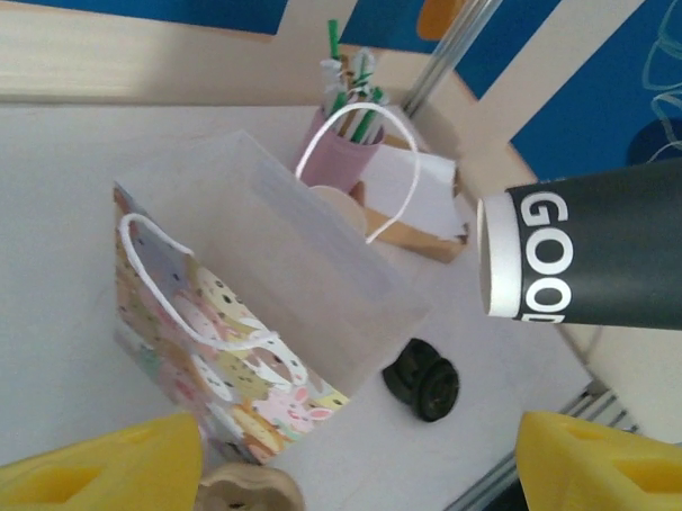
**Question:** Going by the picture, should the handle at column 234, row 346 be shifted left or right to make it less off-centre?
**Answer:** right

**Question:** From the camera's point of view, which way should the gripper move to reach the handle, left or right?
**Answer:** left

